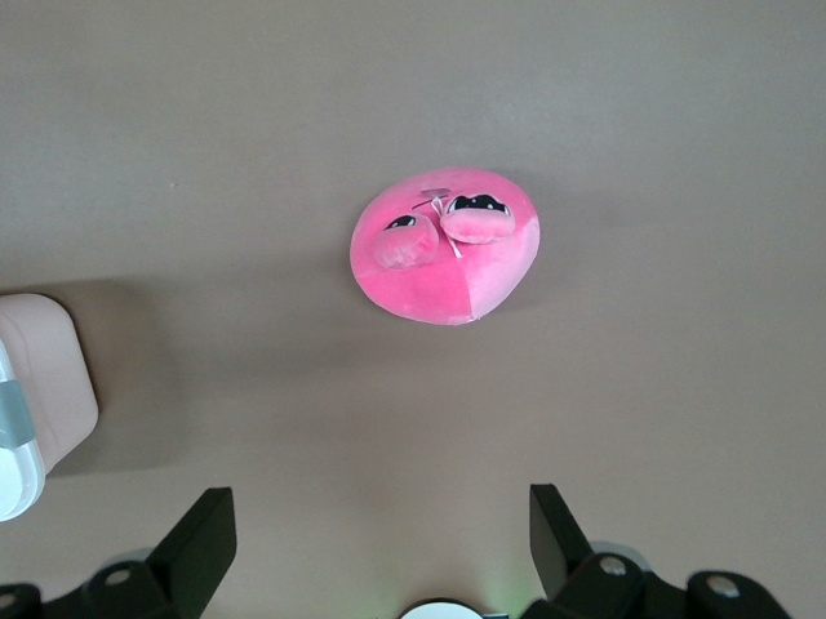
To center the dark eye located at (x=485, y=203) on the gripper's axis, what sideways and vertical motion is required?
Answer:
The alignment correction needed for the dark eye located at (x=485, y=203) in the gripper frame is 6.9 centimetres to the right and 11.8 centimetres up.
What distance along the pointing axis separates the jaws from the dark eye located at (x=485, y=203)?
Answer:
25.0 centimetres or so.
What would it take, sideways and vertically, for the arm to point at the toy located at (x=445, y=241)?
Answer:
Translate 3.7 centimetres to the right and 8.8 centimetres up.
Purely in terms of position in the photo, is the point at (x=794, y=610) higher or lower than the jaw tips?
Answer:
In the photo, the point at (x=794, y=610) appears lower than the jaw tips.
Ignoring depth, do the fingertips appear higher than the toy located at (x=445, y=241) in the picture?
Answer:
No.
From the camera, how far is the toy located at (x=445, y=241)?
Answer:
It's about 40.6 centimetres away.
